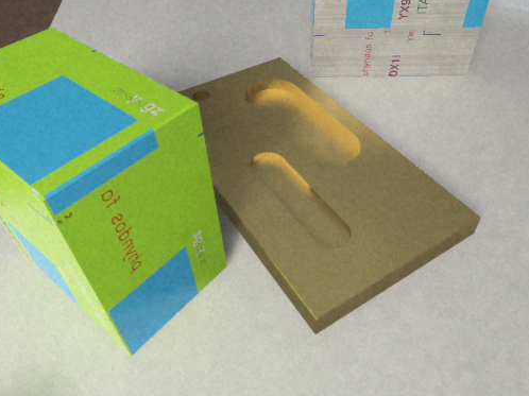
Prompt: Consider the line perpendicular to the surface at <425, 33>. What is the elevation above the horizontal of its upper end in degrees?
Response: about 0°

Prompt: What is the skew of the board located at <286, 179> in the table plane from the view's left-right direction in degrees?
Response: about 59°

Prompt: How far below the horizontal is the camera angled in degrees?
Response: about 47°

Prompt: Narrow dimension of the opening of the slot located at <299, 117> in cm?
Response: about 3.6 cm

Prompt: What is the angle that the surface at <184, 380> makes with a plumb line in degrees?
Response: about 90°

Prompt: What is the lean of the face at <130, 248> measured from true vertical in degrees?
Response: about 0°

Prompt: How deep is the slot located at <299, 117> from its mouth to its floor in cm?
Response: about 0.8 cm

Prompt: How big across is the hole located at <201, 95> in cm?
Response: about 1.1 cm

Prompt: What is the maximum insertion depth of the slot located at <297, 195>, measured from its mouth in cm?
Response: about 0.3 cm

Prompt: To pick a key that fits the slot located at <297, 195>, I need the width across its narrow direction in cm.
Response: about 1.9 cm

